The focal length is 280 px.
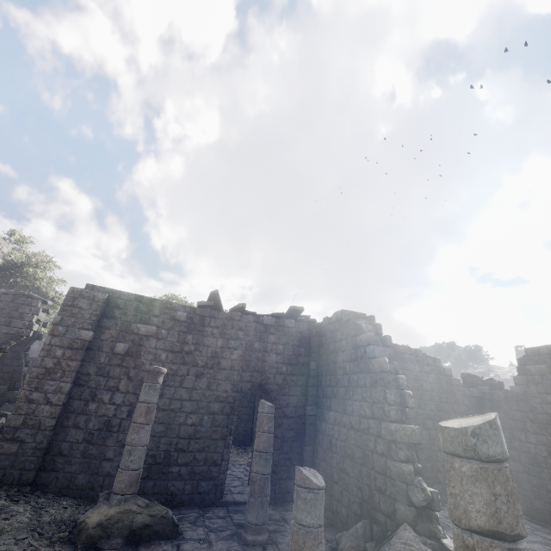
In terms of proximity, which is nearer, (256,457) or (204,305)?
(256,457)

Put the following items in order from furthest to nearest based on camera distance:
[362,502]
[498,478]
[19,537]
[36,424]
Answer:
1. [36,424]
2. [362,502]
3. [19,537]
4. [498,478]

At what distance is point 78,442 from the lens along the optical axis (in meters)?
9.14

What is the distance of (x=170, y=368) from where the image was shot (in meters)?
10.7

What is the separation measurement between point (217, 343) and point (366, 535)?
7611mm

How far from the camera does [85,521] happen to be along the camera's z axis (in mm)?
6348

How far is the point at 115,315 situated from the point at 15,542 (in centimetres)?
651

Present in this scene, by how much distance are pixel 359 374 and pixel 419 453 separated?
23.1ft

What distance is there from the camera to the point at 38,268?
74.8 ft

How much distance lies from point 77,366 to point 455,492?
11190 millimetres

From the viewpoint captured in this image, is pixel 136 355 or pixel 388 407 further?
pixel 136 355

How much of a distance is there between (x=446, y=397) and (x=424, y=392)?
1343mm

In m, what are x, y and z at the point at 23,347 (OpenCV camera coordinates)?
(-16.10, 4.59, 17.61)

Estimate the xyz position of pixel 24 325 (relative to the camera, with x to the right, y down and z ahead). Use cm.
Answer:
(-1401, 276, 1538)

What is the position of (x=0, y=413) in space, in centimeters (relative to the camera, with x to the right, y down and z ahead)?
(-1374, 690, 1377)

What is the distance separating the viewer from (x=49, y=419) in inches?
350

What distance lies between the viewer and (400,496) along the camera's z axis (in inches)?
250

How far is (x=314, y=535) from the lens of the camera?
15.1ft

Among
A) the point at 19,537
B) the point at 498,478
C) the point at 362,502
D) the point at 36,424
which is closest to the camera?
the point at 498,478

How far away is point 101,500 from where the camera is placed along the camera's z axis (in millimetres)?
6777

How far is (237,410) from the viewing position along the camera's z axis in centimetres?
1086

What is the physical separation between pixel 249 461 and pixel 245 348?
8830 mm

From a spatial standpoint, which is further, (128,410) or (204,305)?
(204,305)
